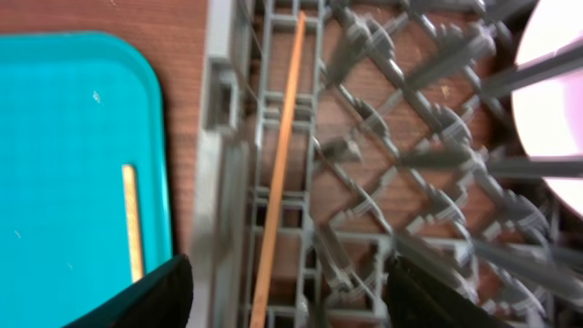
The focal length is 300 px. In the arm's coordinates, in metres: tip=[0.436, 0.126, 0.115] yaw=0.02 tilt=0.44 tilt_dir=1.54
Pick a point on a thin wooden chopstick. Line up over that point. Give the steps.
Thin wooden chopstick: at (274, 208)
Where the gripper would land: (285, 215)
Offset right in the image ≈ -0.007 m
Offset up in the image ≈ 0.006 m
Image right, in the arm's axes = (cos(yaw), sin(yaw)) = (cos(0.02), sin(0.02)) = (1.000, 0.020)
Image up, in the arm's axes = (-sin(yaw), cos(yaw)) = (-0.020, 1.000)
Move = offset right · image right + offset up · image up = -0.007 · (1.000, 0.020) + 0.006 · (-0.020, 1.000) = (-0.007, 0.006) m
New position = tip + move = (0.436, 0.126) + (-0.007, 0.006) = (0.429, 0.132) m
Distance to move = √((-0.007)² + 0.006²) = 0.009 m
Lined up to begin with (within 0.02 m)? 0.009 < 0.02, so yes
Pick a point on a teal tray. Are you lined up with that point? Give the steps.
Teal tray: at (82, 123)
Where the gripper would land: (285, 215)
Offset right in the image ≈ -0.147 m
Offset up in the image ≈ 0.064 m
Image right, in the arm's axes = (cos(yaw), sin(yaw)) = (cos(0.02), sin(0.02)) = (1.000, 0.020)
Image up, in the arm's axes = (-sin(yaw), cos(yaw)) = (-0.020, 1.000)
Move = offset right · image right + offset up · image up = -0.147 · (1.000, 0.020) + 0.064 · (-0.020, 1.000) = (-0.148, 0.061) m
New position = tip + move = (0.436, 0.126) + (-0.148, 0.061) = (0.288, 0.187) m
Distance to move = √((-0.148)² + 0.061²) = 0.160 m
Lined up (within 0.02 m)? 0.160 ≥ 0.02, so no
